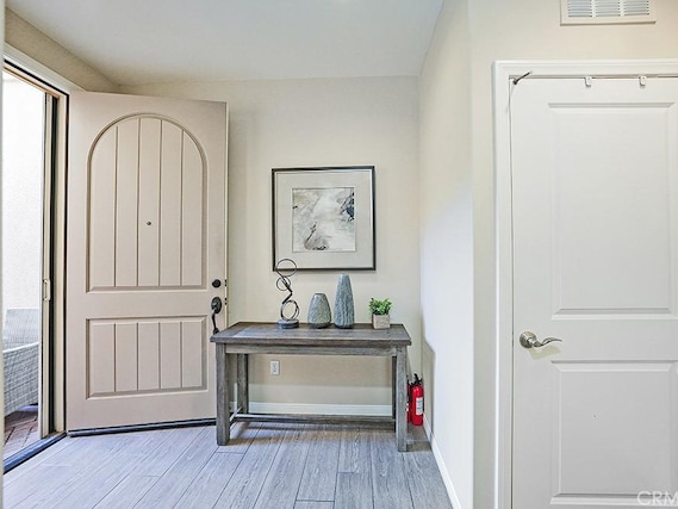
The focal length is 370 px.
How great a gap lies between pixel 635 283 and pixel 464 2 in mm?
1419

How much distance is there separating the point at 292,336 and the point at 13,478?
68.3 inches

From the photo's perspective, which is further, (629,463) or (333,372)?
(333,372)

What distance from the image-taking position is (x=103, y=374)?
267 centimetres

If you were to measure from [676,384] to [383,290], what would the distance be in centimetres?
177

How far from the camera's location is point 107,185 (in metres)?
2.69

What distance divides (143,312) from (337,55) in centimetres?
232

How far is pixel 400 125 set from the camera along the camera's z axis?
2867mm

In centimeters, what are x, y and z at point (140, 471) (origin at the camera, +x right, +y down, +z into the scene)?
(-117, 128, 220)

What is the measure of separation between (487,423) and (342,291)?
1380mm

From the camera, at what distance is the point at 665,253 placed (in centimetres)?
147

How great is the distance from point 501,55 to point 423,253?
145 cm

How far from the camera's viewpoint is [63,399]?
2.64m

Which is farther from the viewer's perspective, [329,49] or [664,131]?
[329,49]

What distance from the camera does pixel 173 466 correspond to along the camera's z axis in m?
2.24

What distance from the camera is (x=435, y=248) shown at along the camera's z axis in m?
2.27

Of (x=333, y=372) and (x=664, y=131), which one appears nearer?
(x=664, y=131)

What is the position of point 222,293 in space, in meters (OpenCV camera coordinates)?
(-0.88, 0.30, 2.78)

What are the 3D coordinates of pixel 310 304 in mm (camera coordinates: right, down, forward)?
(-212, 379, 2773)

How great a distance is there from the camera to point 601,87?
59.0 inches

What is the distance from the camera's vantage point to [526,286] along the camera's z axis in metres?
1.50
